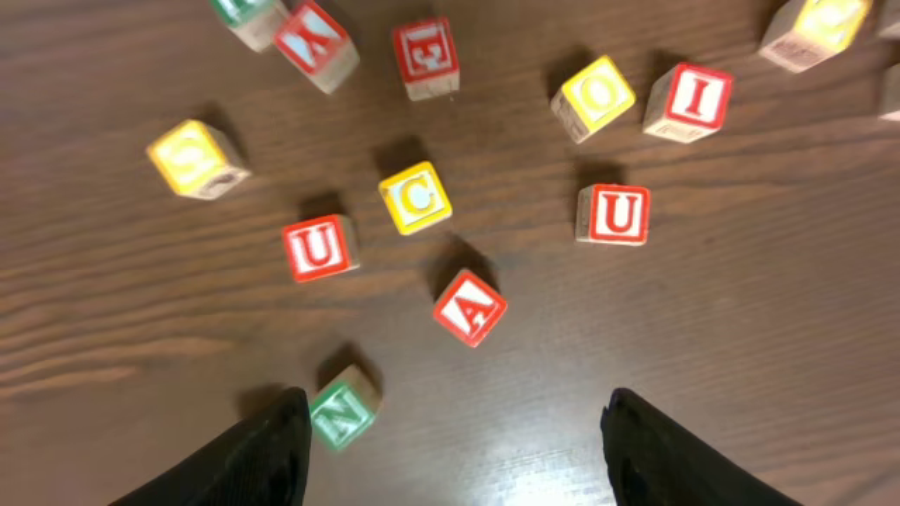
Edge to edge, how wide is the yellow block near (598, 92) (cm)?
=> ~3.0cm
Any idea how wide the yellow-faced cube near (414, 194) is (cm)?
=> ~3.0cm
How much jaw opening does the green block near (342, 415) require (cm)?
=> ~3.0cm
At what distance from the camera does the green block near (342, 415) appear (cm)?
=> ~24.2cm
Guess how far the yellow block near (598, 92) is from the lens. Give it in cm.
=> ~23.7cm
